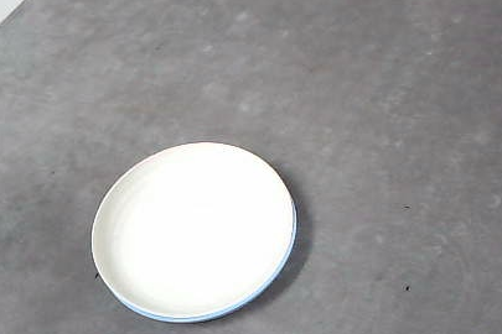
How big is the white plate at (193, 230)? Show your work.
Physical size ≈ 19.7 cm
Edge pixels: (101, 278), (284, 186)
Size in pixels = sqrt((284 - 101)^2 + (278 - 186)^2) = 205 px
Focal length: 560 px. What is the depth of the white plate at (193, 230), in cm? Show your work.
Depth = focal length * physical size / size in pixels = 560 * 19.7 / 205 = 53.8 cm
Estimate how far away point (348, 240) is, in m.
0.514
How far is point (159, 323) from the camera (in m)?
0.525
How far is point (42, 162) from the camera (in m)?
0.701
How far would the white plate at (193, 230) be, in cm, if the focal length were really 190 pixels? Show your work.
Depth = focal length * physical size / size in pixels = 190 * 19.7 / 205 = 18.3 cm
